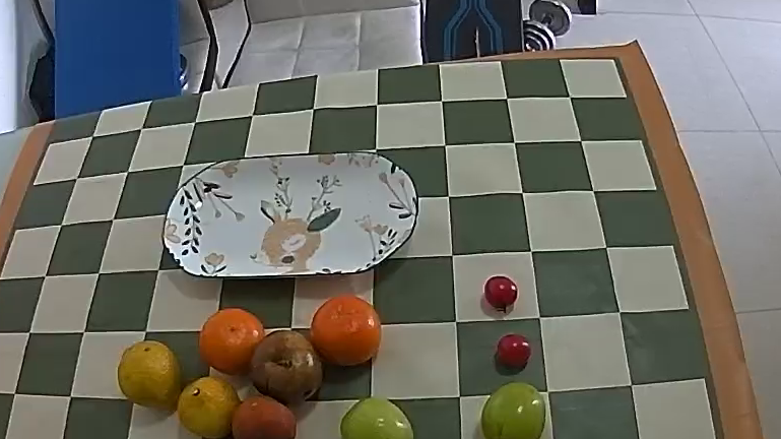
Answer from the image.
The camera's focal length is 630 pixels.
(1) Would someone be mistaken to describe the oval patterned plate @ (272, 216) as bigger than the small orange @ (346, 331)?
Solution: No
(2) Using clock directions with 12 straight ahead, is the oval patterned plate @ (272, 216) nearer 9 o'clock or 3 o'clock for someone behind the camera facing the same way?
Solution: 9 o'clock
